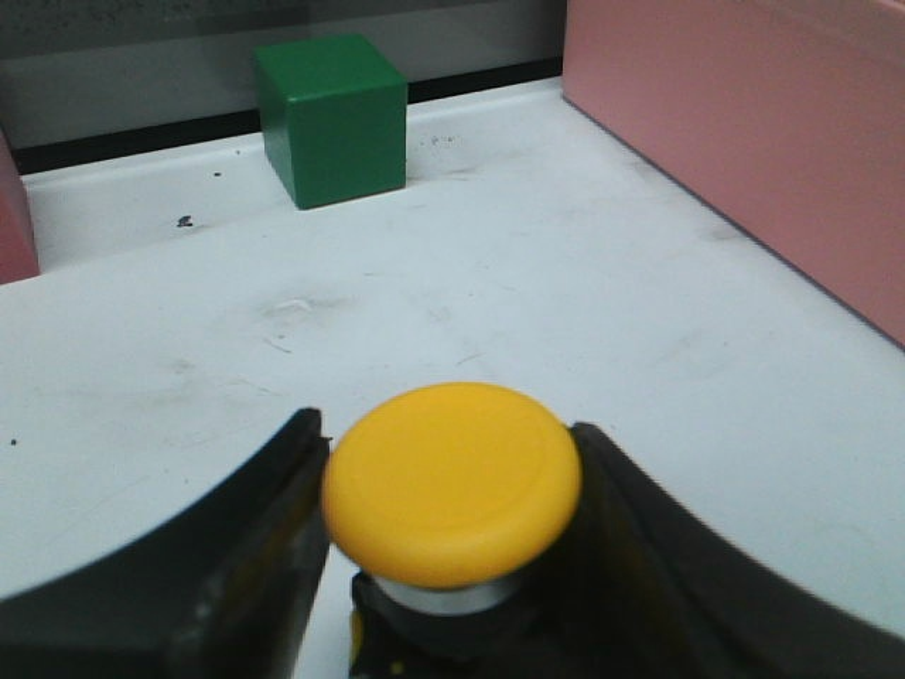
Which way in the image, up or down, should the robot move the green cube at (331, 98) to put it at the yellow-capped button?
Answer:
down
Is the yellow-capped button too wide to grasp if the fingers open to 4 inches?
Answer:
no
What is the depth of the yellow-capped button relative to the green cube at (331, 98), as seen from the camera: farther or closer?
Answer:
closer
